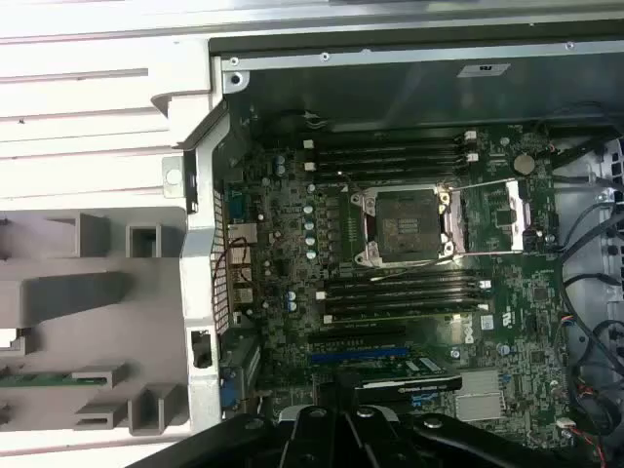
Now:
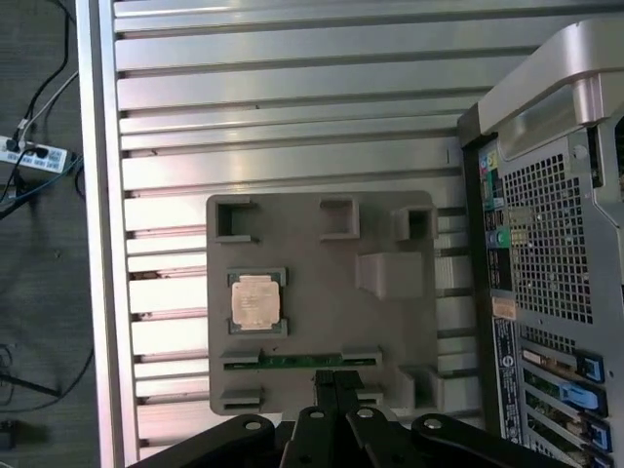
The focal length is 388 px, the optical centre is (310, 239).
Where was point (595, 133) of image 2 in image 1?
[194, 157]
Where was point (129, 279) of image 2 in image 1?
out of view
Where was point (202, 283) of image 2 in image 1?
out of view
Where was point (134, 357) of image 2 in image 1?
out of view
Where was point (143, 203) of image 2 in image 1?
out of view
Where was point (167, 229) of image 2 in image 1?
out of view
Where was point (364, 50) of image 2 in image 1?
[122, 63]
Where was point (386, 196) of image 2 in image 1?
[137, 212]
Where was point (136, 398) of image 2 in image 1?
out of view
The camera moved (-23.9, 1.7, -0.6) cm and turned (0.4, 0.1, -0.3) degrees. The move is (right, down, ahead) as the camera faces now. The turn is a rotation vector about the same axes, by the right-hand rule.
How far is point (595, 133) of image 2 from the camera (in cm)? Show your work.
Same point in image 1: (194, 157)
Lens distortion: small
Corrected for the turn = (194, 157) rotated by (-0.4, -0.1, 0.3) degrees = (194, 159)
Disparity in x = 194 - 595 = -401 px
Pixels from centre = 194 - 310 = -116 px
Depth = (focal length * move right - pixels from centre * move ahead) / disparity = (388 * (-23.9) - (-116) * (-0.6)) / (-401) = (-9273.2 - 69.6) / (-401) = -9342.8 / (-401) = 23.3 cm
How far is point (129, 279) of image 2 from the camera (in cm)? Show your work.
Same point in image 1: out of view, so can't triangulate
Estimated depth: about 37.4 cm
